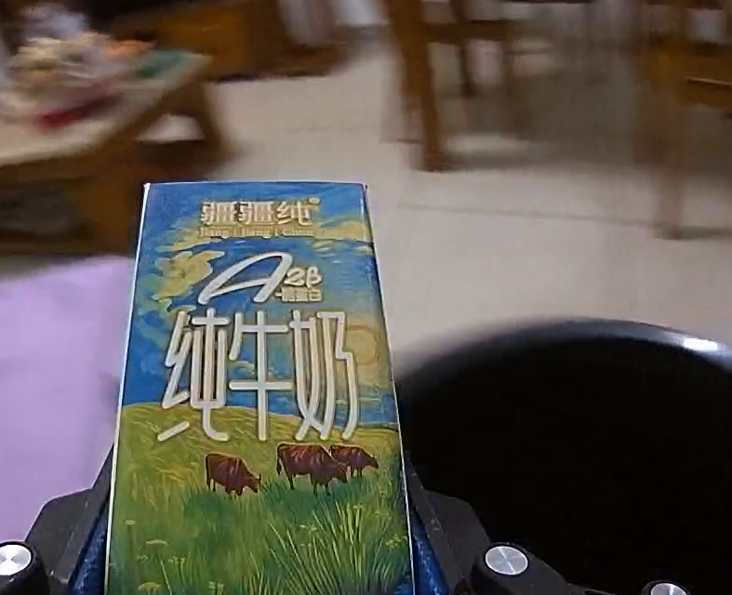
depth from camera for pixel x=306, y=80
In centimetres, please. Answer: 287 cm.
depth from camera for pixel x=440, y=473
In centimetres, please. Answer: 26 cm.
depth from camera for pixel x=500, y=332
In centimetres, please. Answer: 25 cm.
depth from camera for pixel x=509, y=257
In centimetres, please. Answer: 150 cm.
